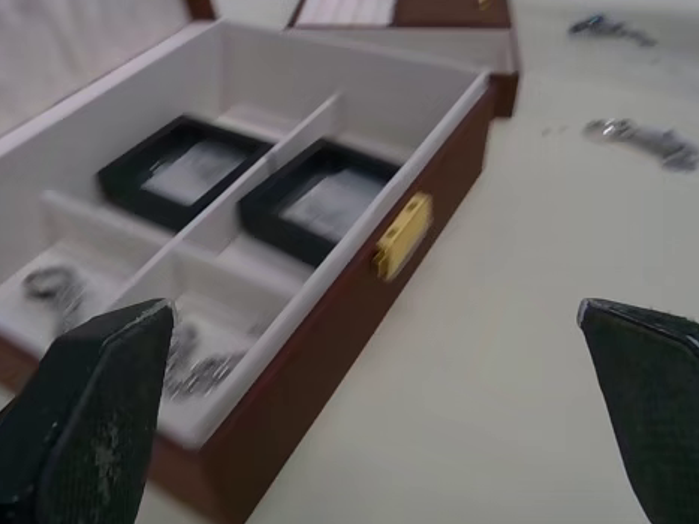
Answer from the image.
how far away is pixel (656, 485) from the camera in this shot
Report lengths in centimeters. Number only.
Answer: 8.1
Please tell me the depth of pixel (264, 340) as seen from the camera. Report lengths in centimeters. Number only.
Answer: 17.9
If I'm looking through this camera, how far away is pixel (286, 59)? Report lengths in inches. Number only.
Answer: 13.2
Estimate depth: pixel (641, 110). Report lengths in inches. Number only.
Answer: 14.3
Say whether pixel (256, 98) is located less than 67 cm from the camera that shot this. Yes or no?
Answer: yes
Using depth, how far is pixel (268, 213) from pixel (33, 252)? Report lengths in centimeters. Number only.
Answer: 11.8
